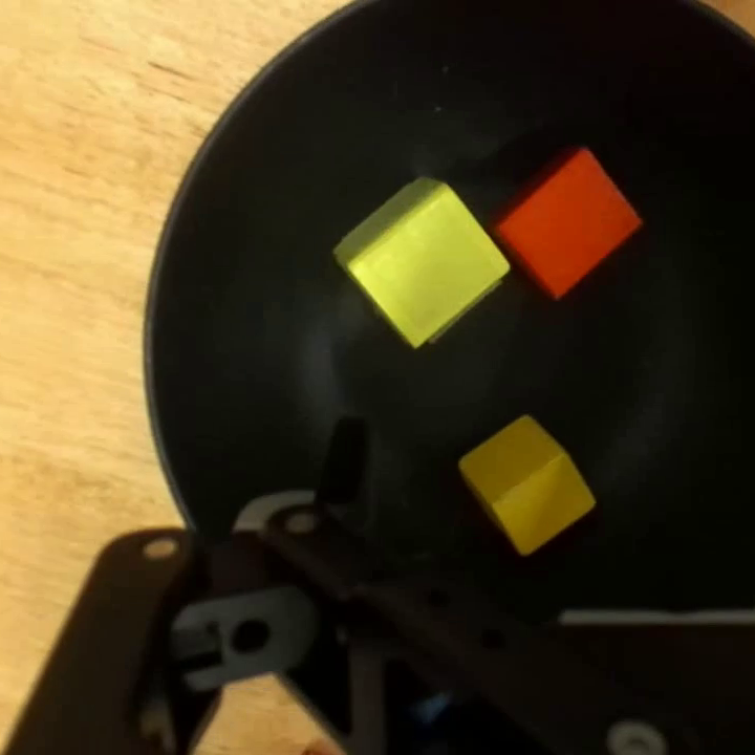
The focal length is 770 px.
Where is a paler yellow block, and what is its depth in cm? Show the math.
Pixel: (426, 266)
Edges: (373, 302), (473, 217)
Size in the image = sqrt((473 - 373)^2 + (302 - 217)^2) = 131 px
True size ≈ 3.4 cm
Distance from the camera = focal length * true size / size in the image = 770 * 3.4 / 131 = 20.0 cm
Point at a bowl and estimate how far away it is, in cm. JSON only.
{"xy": [719, 326], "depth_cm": 22.7}
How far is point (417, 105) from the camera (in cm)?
19.9
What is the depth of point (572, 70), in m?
0.193
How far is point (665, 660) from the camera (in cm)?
8.8
